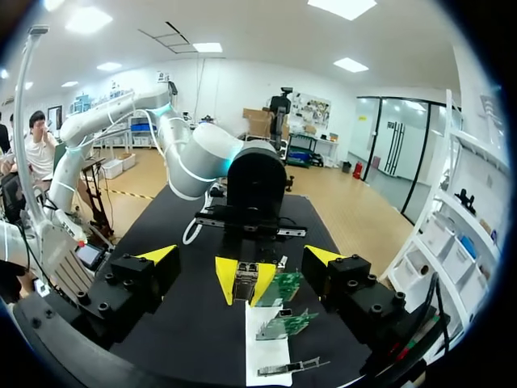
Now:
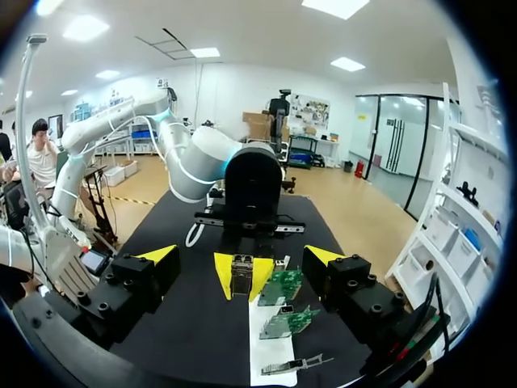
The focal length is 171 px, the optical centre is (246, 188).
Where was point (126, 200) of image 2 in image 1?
[123, 193]
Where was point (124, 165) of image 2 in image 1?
[123, 158]
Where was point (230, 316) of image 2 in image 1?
[227, 316]
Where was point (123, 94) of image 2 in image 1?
[124, 86]
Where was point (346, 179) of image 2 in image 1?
[344, 180]
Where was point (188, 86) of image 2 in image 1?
[189, 81]
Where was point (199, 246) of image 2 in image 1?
[197, 243]
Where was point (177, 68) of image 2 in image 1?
[178, 62]
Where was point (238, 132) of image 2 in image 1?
[238, 129]
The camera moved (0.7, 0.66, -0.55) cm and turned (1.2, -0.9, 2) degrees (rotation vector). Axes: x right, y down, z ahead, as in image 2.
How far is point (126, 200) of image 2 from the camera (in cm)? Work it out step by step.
Match in image 1: (123, 193)
Lens distortion: too large to triangulate
Depth by eye ~ 198.8 cm
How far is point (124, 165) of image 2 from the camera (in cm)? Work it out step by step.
Match in image 1: (123, 158)
Lens distortion: too large to triangulate
Depth by eye ~ 268.0 cm
